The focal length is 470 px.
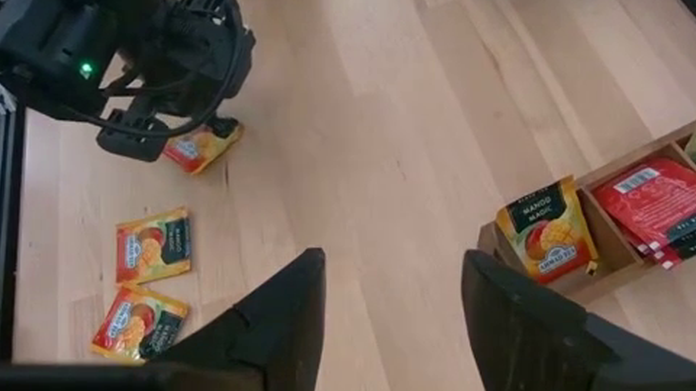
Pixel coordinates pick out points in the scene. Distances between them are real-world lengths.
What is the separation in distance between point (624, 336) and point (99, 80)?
13.44 inches

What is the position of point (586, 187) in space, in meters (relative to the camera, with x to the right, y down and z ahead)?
(0.182, -0.006, 0.357)

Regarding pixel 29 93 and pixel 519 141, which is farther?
pixel 519 141

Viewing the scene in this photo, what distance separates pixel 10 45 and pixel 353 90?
0.290m

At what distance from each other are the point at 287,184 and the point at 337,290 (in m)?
0.115

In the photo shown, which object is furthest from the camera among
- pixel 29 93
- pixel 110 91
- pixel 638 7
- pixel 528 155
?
pixel 638 7

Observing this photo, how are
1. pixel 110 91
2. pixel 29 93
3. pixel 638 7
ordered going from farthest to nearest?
pixel 638 7 → pixel 110 91 → pixel 29 93

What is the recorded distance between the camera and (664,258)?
307mm

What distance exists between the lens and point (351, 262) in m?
0.410

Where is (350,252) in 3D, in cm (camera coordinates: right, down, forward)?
(0.2, 5.0, 41.4)

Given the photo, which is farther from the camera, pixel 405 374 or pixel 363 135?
pixel 363 135

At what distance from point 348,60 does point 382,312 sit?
268mm

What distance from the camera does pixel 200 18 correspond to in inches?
14.90

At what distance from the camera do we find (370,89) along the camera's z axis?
48.2cm

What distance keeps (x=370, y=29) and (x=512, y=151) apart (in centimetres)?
20.8

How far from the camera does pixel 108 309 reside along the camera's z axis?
43.4 cm

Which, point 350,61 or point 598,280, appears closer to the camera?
point 598,280

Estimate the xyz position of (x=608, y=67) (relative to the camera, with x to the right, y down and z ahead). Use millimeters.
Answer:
(247, -122, 441)

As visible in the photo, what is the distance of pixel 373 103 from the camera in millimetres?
474

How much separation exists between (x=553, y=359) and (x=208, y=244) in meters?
0.408

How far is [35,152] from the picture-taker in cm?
53.3

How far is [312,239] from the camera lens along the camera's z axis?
0.426 meters

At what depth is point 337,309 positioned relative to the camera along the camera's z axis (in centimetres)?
39.5
